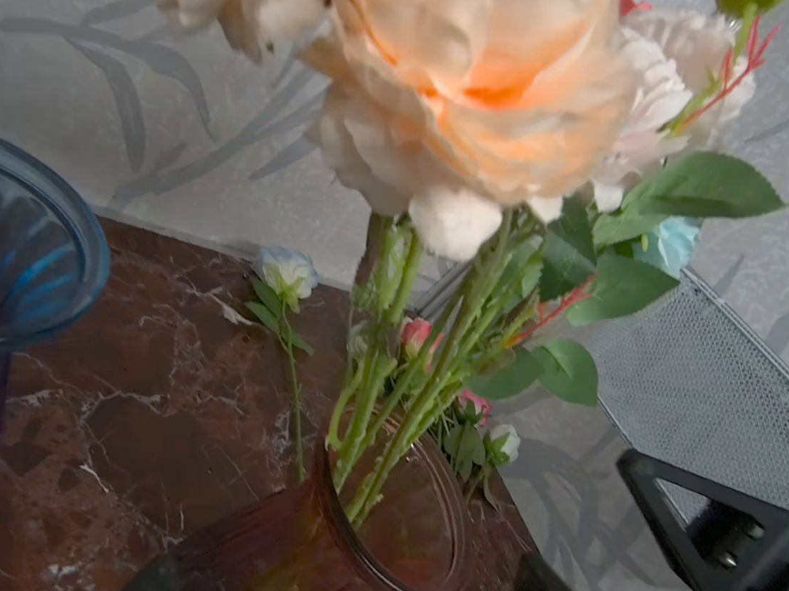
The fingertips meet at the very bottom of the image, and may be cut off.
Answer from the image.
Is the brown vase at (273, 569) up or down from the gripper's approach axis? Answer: Down.
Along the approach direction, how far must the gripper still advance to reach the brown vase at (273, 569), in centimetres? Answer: About 10.1 cm.
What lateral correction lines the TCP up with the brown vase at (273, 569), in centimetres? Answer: Left 3.7 cm.
